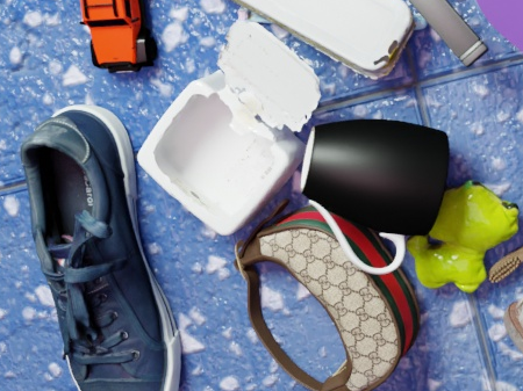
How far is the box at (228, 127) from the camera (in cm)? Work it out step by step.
Edge pixels: (297, 55), (182, 205)
Actual size across the view ≈ 15.0 cm
Apparent size = √((297 − 182)² + (205 − 55)²) = 189 px
Focal length ≈ 1070 px
Distance = focal length × actual size / apparent size = 1070 × 15.0 / 189 = 84.9 cm
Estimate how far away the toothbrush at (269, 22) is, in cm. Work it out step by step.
Edge pixels: (236, 16), (412, 20)
Actual size across the view ≈ 13.8 cm
Apparent size = √((412 − 236)² + (20 − 16)²) = 176 px
Distance = focal length × actual size / apparent size = 1070 × 13.8 / 176 = 83.9 cm
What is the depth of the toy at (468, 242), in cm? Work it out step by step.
Edge pixels: (491, 190), (426, 287)
Actual size across the view ≈ 9.3 cm
Apparent size = √((491 − 426)² + (287 − 190)²) = 117 px
Distance = focal length × actual size / apparent size = 1070 × 9.3 / 117 = 85.1 cm
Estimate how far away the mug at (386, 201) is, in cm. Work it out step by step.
Edge pixels: (374, 119), (374, 275)
Actual size across the view ≈ 11.9 cm
Apparent size = 275 − 119 = 156 px
Distance = focal length × actual size / apparent size = 1070 × 11.9 / 156 = 81.6 cm
